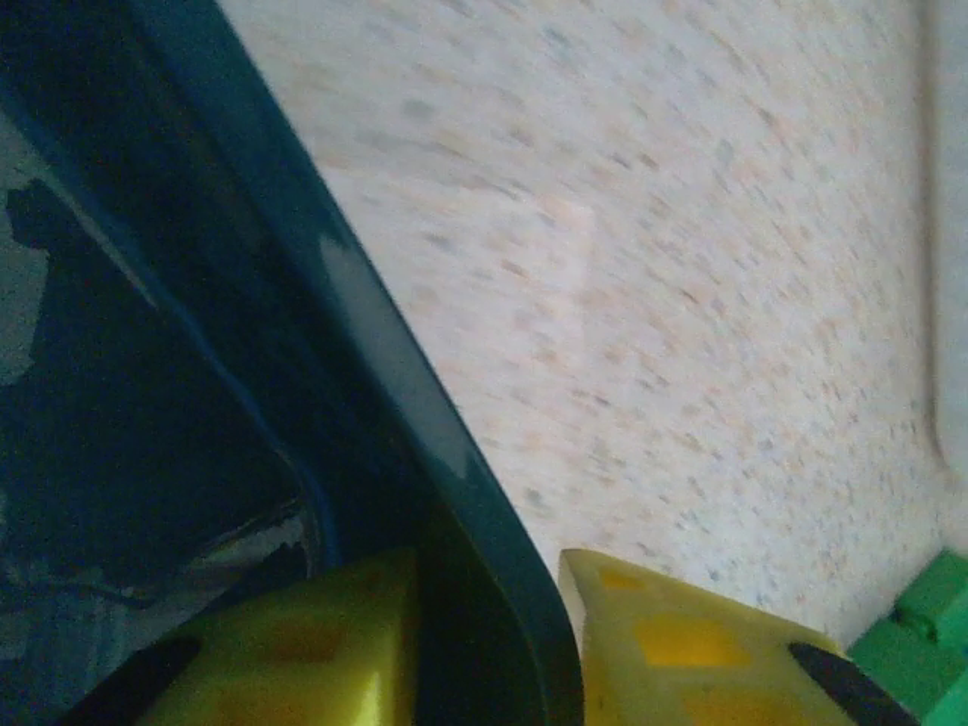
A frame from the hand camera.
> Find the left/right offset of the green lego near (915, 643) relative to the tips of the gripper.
16.5 cm right
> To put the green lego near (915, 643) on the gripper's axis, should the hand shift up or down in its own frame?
down
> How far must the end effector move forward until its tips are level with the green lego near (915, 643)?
8.8 cm
